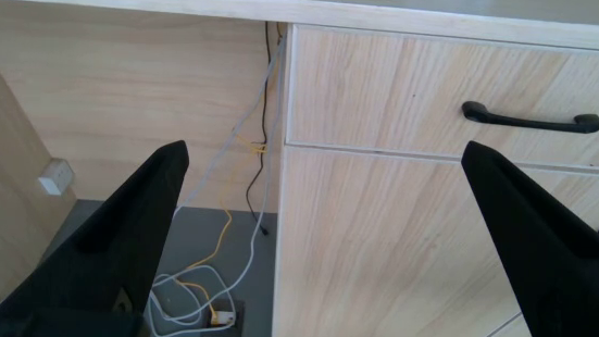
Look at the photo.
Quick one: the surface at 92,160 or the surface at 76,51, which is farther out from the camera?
surface at 92,160
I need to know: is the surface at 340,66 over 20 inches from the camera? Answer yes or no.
no
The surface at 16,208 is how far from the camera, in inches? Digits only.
41.3
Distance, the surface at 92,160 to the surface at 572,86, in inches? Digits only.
48.9
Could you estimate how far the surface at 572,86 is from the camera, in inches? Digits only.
12.2
